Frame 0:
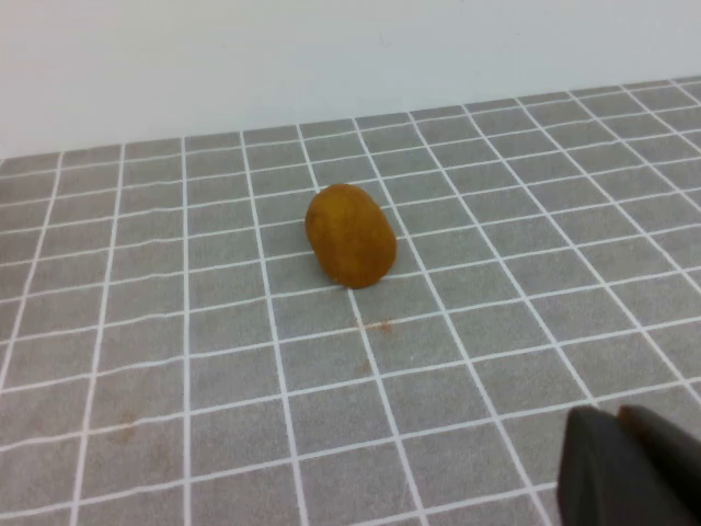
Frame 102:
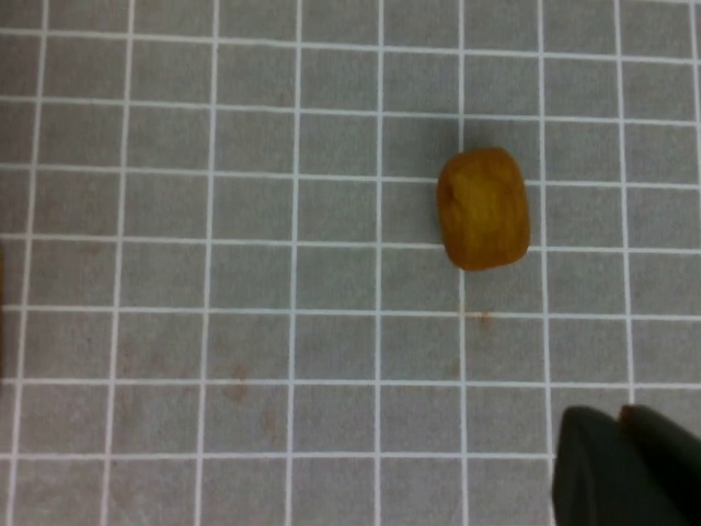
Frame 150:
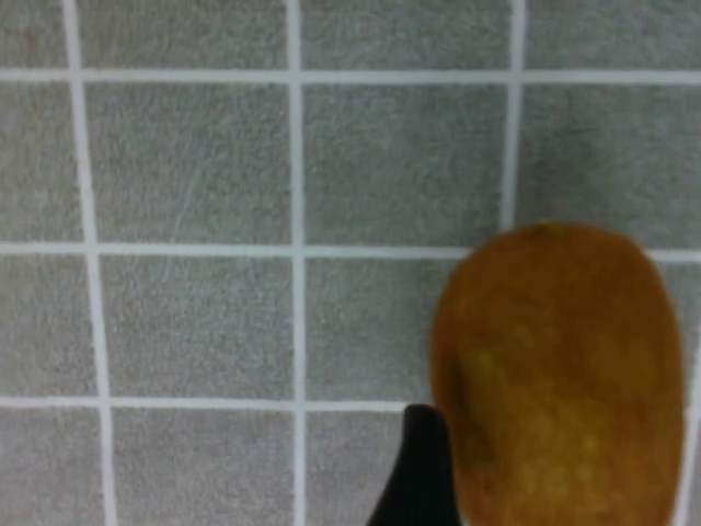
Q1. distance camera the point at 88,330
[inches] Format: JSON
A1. {"value_in": 7.1}

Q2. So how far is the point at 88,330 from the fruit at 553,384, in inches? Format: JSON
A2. {"value_in": 4.8}

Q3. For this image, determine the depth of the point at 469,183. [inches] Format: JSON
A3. {"value_in": 6.8}

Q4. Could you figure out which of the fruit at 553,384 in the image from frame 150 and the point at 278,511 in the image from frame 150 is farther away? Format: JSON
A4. {"value": "point at 278,511 in the image from frame 150"}

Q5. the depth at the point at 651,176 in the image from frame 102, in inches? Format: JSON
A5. {"value_in": 16.8}

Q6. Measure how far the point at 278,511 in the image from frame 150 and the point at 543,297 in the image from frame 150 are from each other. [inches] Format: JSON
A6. {"value_in": 4.2}

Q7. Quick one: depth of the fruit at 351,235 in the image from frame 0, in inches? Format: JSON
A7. {"value_in": 15.7}

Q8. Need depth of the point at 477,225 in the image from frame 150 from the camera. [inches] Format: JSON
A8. {"value_in": 6.9}

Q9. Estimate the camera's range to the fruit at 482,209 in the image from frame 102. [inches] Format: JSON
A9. {"value_in": 14.0}

